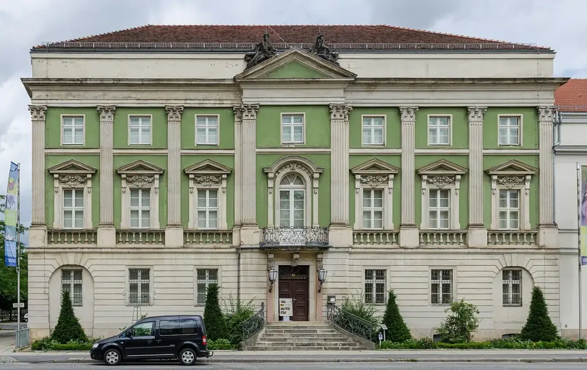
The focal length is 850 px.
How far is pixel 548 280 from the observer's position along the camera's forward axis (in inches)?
1586

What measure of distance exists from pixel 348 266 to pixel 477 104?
9874mm

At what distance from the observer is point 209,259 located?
132 feet

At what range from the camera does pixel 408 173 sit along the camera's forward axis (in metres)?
40.6

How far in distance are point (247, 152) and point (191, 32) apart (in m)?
7.78

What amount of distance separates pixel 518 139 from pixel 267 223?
1267cm

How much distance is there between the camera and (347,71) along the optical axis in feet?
131

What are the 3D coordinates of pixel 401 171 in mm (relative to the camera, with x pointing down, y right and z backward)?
(-640, 5133, -40594)

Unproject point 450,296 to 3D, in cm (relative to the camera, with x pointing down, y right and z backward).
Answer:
(531, 743, -4050)

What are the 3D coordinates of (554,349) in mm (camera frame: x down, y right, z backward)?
(6990, 11075, -36250)

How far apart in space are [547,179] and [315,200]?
1107cm

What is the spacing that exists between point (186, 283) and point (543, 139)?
60.1 ft

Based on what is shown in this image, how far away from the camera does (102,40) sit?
41.8 metres

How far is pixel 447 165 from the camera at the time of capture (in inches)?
1596

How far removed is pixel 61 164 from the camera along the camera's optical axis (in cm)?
4034

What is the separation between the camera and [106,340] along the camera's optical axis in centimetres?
3042

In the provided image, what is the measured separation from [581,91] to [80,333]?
27474 mm

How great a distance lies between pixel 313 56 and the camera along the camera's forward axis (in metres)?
39.9
